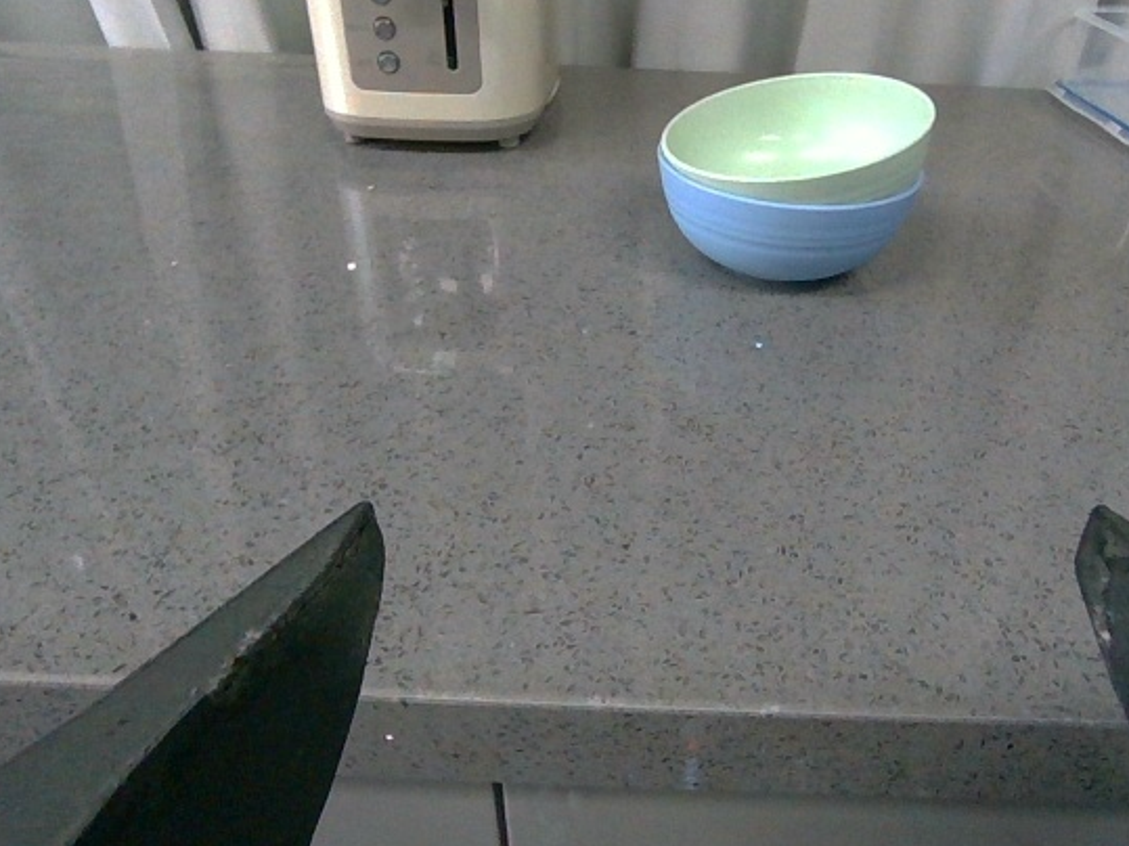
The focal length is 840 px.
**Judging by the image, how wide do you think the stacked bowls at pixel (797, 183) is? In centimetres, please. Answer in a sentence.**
Edge to edge, the stacked bowls at pixel (797, 183) spans 12.6 centimetres.

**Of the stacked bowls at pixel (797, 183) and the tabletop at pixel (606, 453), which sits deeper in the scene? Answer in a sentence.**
Between the stacked bowls at pixel (797, 183) and the tabletop at pixel (606, 453), the greater distance from the camera belongs to the stacked bowls.

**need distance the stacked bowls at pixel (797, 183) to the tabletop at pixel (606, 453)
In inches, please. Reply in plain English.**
Straight-line distance, the stacked bowls at pixel (797, 183) to the tabletop at pixel (606, 453): 6.0 inches.

